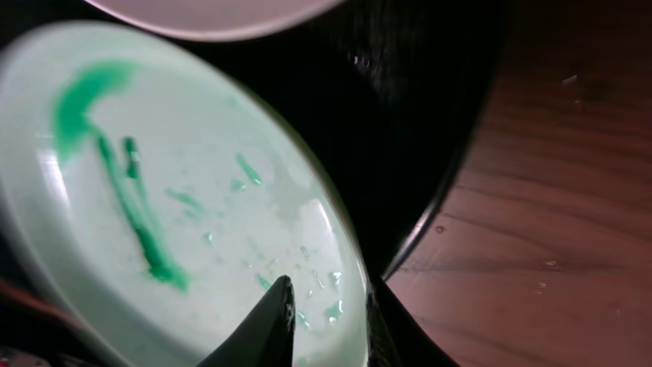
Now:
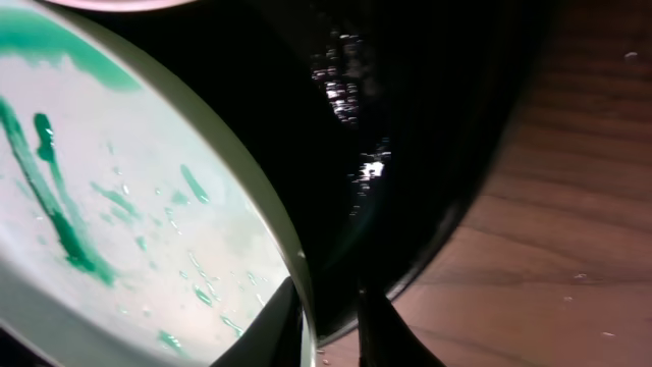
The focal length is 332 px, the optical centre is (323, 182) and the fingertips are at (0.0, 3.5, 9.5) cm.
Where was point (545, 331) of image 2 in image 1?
[526, 317]
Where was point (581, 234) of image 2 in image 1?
[547, 225]
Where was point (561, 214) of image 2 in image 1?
[530, 207]
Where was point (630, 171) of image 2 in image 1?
[578, 170]
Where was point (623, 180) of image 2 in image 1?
[574, 178]
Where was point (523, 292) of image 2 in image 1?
[504, 278]
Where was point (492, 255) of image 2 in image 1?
[477, 243]
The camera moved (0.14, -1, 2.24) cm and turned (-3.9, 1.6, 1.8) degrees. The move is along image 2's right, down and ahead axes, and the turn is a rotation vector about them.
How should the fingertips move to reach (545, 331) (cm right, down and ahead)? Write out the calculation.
Same point in image 1: (526, 317)
Lens distortion: small
With the camera's turn undone = (526, 317) rotated by (3.9, -1.6, -1.8) degrees = (512, 283)
Disparity in y = 283 - 331 = -48 px
Pixels from centre = 283 - 182 = 101 px
Depth = (focal length * move down - pixels from centre * move ahead) / disparity = (332 * (-1) - 101 * 2.24) / (-48) = (-332 - 226.24) / (-48) = -558.24 / (-48) = 11.6 cm
Right of the camera ≈ 7.9 cm
Down from the camera ≈ 5.3 cm
Offset = (right, down, depth) - fingertips = (7.9, 5.3, 11.6) - (0.0, 3.5, 9.5) = (7.9, 1.8, 2.1) cm
Between the fingers? no
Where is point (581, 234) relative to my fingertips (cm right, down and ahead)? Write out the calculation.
Same point in image 1: (547, 225)
Lens distortion: small
With the camera's turn undone = (547, 225) rotated by (3.9, -1.6, -1.8) degrees = (533, 195)
Disparity in x = 533 - 581 = -48 px
Pixels from centre = 533 - 323 = 210 px
Depth = (focal length * move right - pixels from centre * move ahead) / disparity = (332 * 0.14 - 210 * 2.24) / (-48) = (46.48 - 470.4) / (-48) = -423.92 / (-48) = 8.8 cm
Right of the camera = (x - centre x) * depth / focal length = (581 - 323) * 8.8 / 332 = 6.8 cm
Down from the camera = (y - centre y) * depth / focal length = (234 - 182) * 8.8 / 332 = 1.4 cm
Offset = (right, down, depth) - fingertips = (6.8, 1.4, 8.8) - (0.0, 3.5, 9.5) = (6.8, -2.1, -0.7) cm
Between the fingers? no
